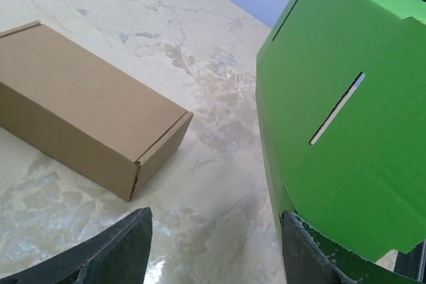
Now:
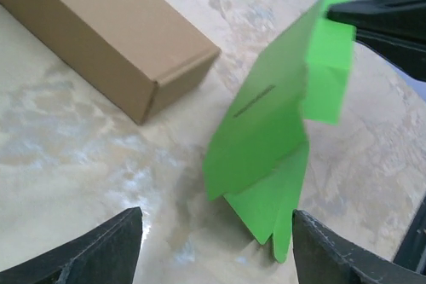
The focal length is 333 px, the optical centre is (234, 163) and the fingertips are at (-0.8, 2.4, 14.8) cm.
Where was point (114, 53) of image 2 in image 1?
[93, 141]
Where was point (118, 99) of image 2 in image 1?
[104, 180]
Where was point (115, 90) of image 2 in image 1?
[99, 174]
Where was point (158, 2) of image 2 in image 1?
[126, 80]
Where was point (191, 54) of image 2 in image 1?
[165, 126]
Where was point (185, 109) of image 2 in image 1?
[168, 175]
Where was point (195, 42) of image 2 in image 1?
[167, 112]
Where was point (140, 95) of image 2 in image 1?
[124, 176]
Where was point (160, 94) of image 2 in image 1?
[143, 170]
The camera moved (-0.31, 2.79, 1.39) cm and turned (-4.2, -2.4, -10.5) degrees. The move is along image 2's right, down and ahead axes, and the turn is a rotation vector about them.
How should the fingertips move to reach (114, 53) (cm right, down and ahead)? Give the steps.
In image 1: (93, 141)
Lens distortion: small
Without the rotation = (93, 141) rotated by (4.2, 2.4, 10.5) degrees = (116, 93)
Parallax in y = 93 - 53 = 40 px
Pixels from centre = 93 - 163 = -70 px
Depth = (focal length · move down - pixels from centre · move ahead) / parallax = (333 · 2.79 - (-70) · 1.39) / 40 = (929.07 - (-97.3)) / 40 = 1026.37 / 40 = 25.7 cm
Right of the camera = (x - centre x) · depth / focal length = (114 - 234) · 25.7 / 333 = -9.3 cm
Down from the camera = (y - centre y) · depth / focal length = (53 - 163) · 25.7 / 333 = -8.5 cm
From the fingertips = (right, down, depth) - fingertips = (-9.3, -8.5, 25.7) - (-0.8, 2.4, 14.8) = (-8.5, -10.9, 10.9) cm
Between the fingers? no
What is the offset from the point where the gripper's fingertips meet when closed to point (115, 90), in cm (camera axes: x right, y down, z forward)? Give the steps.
In image 1: (99, 174)
Lens distortion: small
Without the rotation = (99, 174) rotated by (4.2, 2.4, 10.5) degrees = (117, 127)
Parallax in y = 127 - 90 = 37 px
Pixels from centre = 127 - 163 = -36 px
Depth = (focal length · move down - pixels from centre · move ahead) / parallax = (333 · 2.79 - (-36) · 1.39) / 37 = (929.07 - (-50.04)) / 37 = 979.11 / 37 = 26.5 cm
Right of the camera = (x - centre x) · depth / focal length = (115 - 234) · 26.5 / 333 = -9.5 cm
Down from the camera = (y - centre y) · depth / focal length = (90 - 163) · 26.5 / 333 = -5.8 cm
From the fingertips = (right, down, depth) - fingertips = (-9.5, -5.8, 26.5) - (-0.8, 2.4, 14.8) = (-8.7, -8.2, 11.7) cm
Between the fingers? no
